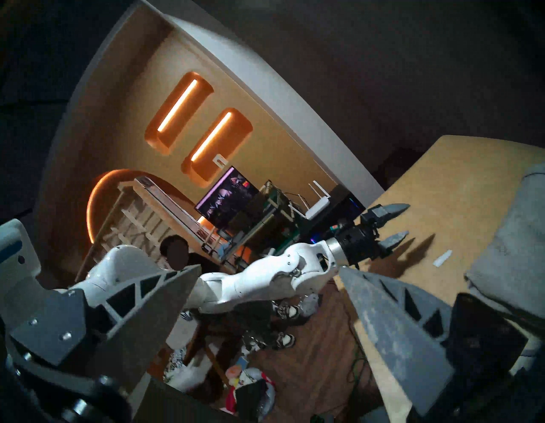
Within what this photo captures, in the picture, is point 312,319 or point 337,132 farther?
point 337,132

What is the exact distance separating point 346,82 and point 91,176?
124.37 inches

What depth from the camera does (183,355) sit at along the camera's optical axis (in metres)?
1.648

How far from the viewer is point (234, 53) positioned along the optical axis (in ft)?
4.279

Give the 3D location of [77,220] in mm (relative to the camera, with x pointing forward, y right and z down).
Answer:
(2555, -2745, 145)

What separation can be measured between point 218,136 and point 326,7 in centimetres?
153.6

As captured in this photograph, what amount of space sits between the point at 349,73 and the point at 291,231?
1.566m

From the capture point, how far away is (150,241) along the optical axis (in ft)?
7.330

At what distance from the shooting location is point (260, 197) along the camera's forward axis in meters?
2.019

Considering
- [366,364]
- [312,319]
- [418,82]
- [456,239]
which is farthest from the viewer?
[312,319]

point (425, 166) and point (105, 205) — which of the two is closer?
point (425, 166)

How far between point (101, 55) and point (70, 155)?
50.41 inches

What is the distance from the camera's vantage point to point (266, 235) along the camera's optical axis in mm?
1964

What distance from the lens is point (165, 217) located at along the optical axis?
2.125 meters

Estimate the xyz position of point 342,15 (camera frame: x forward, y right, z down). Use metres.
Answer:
(1.184, 0.506, -1.345)

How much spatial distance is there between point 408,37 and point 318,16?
0.834 m

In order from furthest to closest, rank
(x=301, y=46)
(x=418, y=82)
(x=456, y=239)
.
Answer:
(x=301, y=46)
(x=418, y=82)
(x=456, y=239)

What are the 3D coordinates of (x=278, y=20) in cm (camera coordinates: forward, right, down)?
(181.9, 9.8, -193.1)

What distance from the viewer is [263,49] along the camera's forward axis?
76.62 inches

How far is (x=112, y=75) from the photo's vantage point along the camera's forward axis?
1752 millimetres

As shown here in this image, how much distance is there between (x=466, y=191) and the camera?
420mm

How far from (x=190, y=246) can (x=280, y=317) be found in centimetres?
108.9
